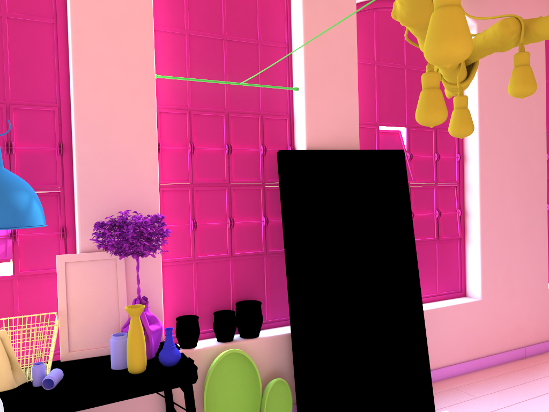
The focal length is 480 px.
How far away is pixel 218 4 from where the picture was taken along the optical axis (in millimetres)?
3818

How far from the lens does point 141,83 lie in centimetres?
333

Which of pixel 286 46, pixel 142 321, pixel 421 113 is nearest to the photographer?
pixel 421 113

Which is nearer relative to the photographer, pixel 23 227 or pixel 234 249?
pixel 23 227

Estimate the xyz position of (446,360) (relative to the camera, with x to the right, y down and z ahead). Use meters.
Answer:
(1.70, 1.46, 4.69)

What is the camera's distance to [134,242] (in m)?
2.85

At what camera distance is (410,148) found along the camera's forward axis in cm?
472

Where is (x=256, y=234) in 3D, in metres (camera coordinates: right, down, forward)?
(-0.15, 0.19, 3.98)

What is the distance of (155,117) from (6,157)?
101cm

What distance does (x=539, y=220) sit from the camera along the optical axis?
17.4ft

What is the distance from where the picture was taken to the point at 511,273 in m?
5.10

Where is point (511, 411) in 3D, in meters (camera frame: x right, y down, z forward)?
(1.95, 1.65, 3.92)

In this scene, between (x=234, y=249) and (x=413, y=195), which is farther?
(x=413, y=195)

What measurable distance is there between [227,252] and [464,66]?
2385 mm

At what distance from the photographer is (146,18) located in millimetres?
3348

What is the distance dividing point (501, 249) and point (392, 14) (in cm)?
421

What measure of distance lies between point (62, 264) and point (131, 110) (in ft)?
3.73

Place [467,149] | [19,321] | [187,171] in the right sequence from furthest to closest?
[467,149] > [187,171] > [19,321]

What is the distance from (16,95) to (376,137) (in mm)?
3013

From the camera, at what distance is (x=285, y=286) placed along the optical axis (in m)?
4.12

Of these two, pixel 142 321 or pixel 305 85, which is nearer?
pixel 142 321

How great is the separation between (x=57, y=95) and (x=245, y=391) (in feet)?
8.32

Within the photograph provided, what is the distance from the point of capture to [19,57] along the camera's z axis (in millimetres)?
3189
